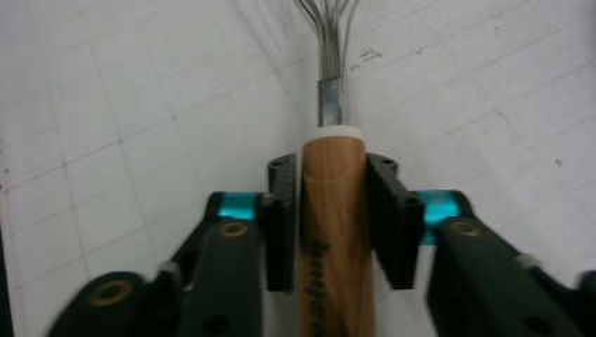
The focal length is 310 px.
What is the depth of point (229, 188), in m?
0.114
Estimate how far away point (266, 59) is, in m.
0.134
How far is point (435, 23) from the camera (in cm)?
13.7
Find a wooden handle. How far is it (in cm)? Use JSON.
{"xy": [336, 270], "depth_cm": 7.0}
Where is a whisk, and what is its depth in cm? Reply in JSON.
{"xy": [333, 62], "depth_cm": 12.1}
